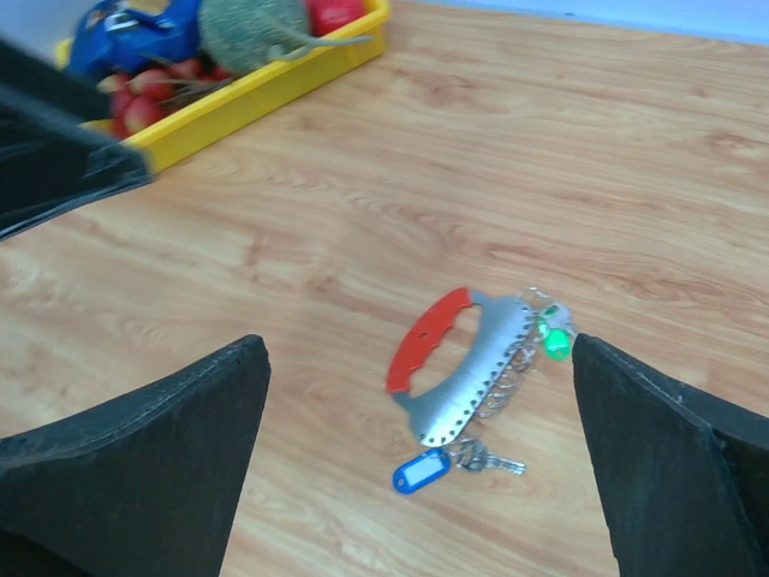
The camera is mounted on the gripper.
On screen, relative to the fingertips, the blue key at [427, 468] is lower.
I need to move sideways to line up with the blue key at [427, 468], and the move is 1.1 centimeters right.
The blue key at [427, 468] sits 40.6 centimeters from the camera.
